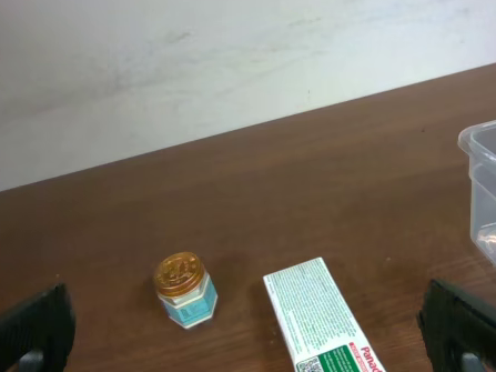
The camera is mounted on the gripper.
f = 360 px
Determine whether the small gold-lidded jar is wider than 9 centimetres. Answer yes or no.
no
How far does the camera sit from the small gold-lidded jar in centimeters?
28.1
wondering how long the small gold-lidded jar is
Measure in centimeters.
5.9
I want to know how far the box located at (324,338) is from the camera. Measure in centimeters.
22.9
